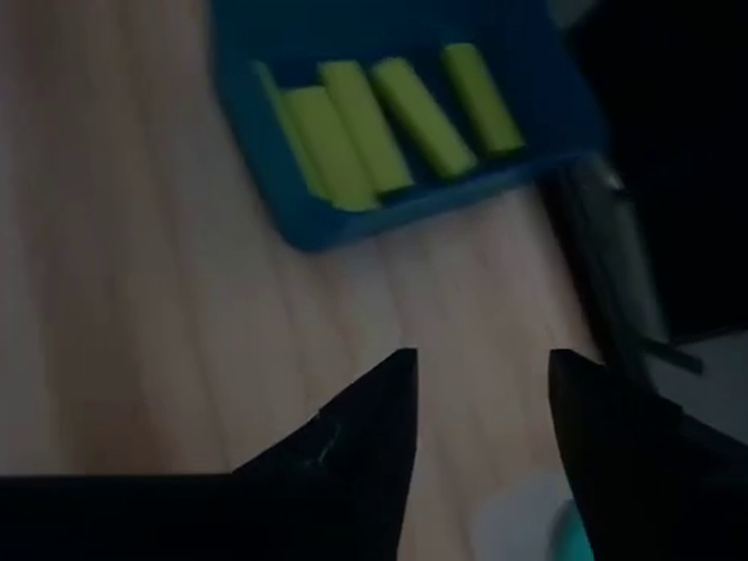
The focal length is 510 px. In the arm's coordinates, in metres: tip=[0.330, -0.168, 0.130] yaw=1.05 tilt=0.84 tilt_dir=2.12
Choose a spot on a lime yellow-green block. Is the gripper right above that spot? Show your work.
Lime yellow-green block: pixel (416, 109)
Where the gripper would land: (309, 421)
Gap right in the picture ≈ 0.040 m
Gap up in the picture ≈ 0.170 m
Picture right, in the arm's axes = (cos(yaw), sin(yaw)) = (cos(1.05), sin(1.05)) = (0.498, 0.867)
Picture up, in the arm's axes = (-sin(yaw), cos(yaw)) = (-0.867, 0.498)
Move = gap right × picture right + gap up × picture up = 0.040 × (0.498, 0.867) + 0.170 × (-0.867, 0.498) = (-0.127, 0.119) m
Target = tip + move = (0.330, -0.168) + (-0.127, 0.119) = (0.203, -0.049) m
Distance to move = √((-0.127)² + 0.119²) = 0.174 m
Lined up (within 0.02 m)? 0.174 ≥ 0.02, so no
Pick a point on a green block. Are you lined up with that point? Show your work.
Green block: pixel (343, 77)
Where the gripper would land: (309, 421)
Gap right in the picture ≈ -0.004 m
Gap up in the picture ≈ 0.174 m
Picture right, in the arm's axes = (cos(yaw), sin(yaw)) = (cos(1.05), sin(1.05)) = (0.498, 0.867)
Picture up, in the arm's axes = (-sin(yaw), cos(yaw)) = (-0.867, 0.498)
Move = gap right × picture right + gap up × picture up = -0.004 × (0.498, 0.867) + 0.174 × (-0.867, 0.498) = (-0.153, 0.083) m
Target = tip + move = (0.330, -0.168) + (-0.153, 0.083) = (0.177, -0.085) m
Distance to move = √((-0.153)² + 0.083²) = 0.174 m
Lined up (within 0.02 m)? 0.174 ≥ 0.02, so no
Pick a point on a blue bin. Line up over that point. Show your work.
Blue bin: pixel (292, 33)
Where the gripper would land: (309, 421)
Gap right in the picture ≈ -0.034 m
Gap up in the picture ≈ 0.181 m
Picture right, in the arm's axes = (cos(yaw), sin(yaw)) = (cos(1.05), sin(1.05)) = (0.498, 0.867)
Picture up, in the arm's axes = (-sin(yaw), cos(yaw)) = (-0.867, 0.498)
Move = gap right × picture right + gap up × picture up = -0.034 × (0.498, 0.867) + 0.181 × (-0.867, 0.498) = (-0.174, 0.061) m
Target = tip + move = (0.330, -0.168) + (-0.174, 0.061) = (0.156, -0.107) m
Distance to move = √((-0.174)² + 0.061²) = 0.184 m
Lined up to begin with (within 0.02 m)? 0.184 ≥ 0.02, so no
